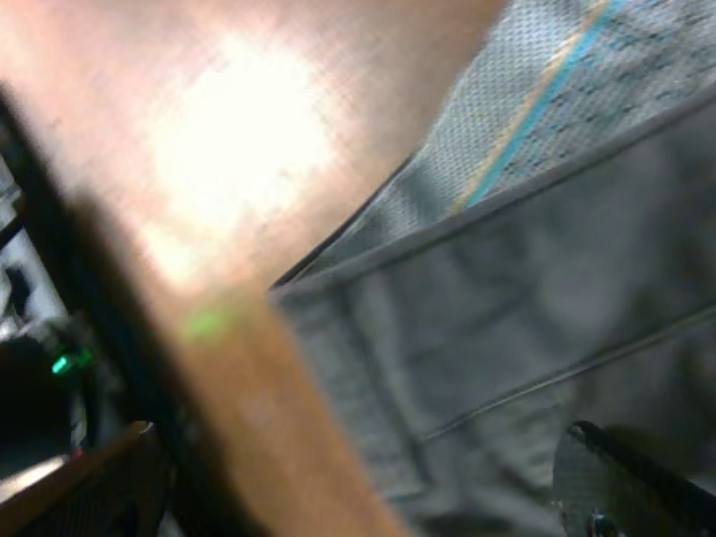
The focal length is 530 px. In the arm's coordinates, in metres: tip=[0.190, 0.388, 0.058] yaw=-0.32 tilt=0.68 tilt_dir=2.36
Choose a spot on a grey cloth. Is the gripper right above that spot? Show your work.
Grey cloth: at (641, 299)
Where the gripper would land: (484, 362)
Offset right in the picture ≈ 0.036 m
Offset up in the picture ≈ 0.022 m
Picture right, in the arm's axes = (cos(yaw), sin(yaw)) = (cos(-0.32), sin(-0.32)) = (0.949, -0.315)
Picture up, in the arm's axes = (-sin(yaw), cos(yaw)) = (0.315, 0.949)
Move = offset right × picture right + offset up × picture up = 0.036 × (0.949, -0.315) + 0.022 × (0.315, 0.949) = (0.041, 0.010) m
Target = tip + move = (0.190, 0.388) + (0.041, 0.010) = (0.231, 0.398) m
Distance to move = √(0.041² + 0.010²) = 0.042 m
Lined up (within 0.02 m)? 0.042 ≥ 0.02, so no
